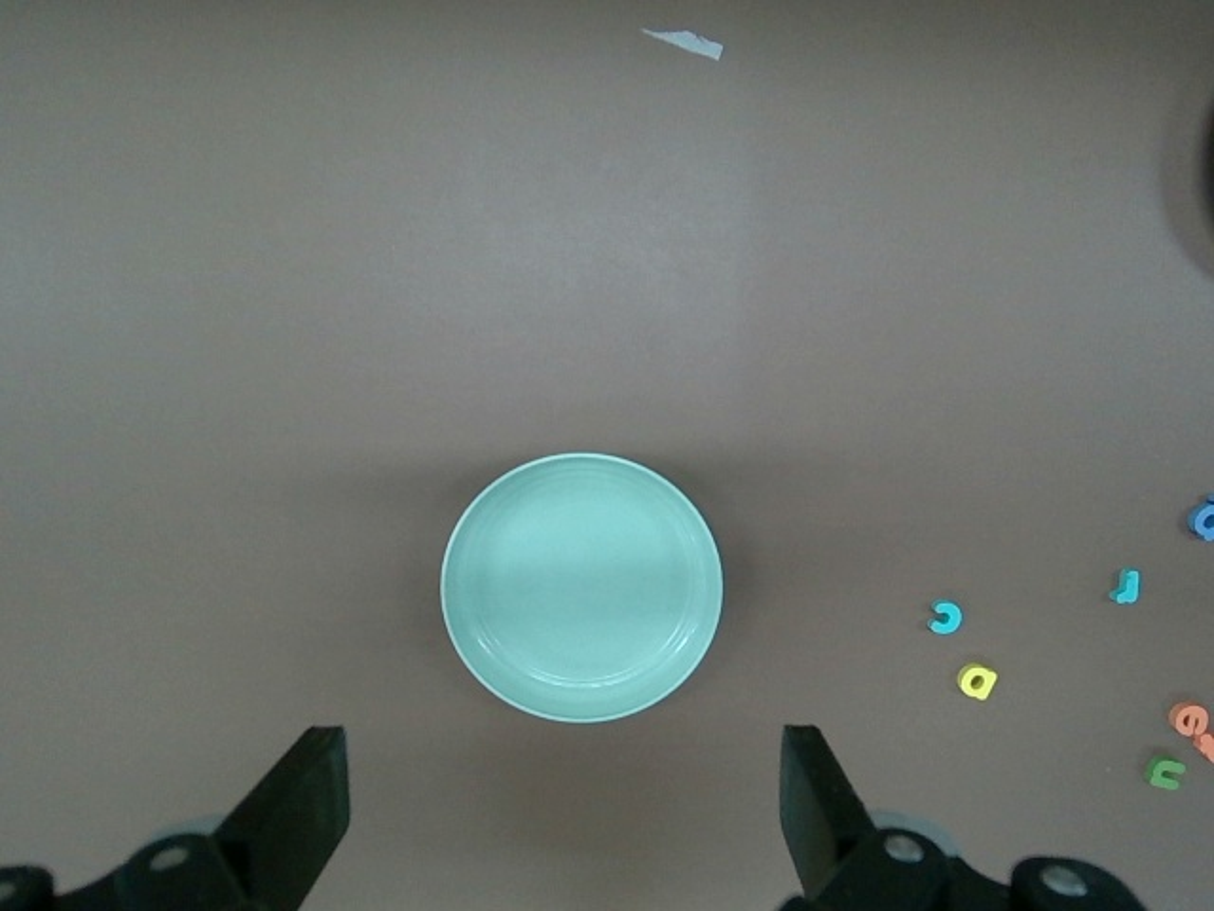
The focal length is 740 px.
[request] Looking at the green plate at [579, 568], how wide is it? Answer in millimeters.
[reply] around 196 millimeters
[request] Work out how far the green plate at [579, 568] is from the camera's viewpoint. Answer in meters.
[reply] around 0.533 meters
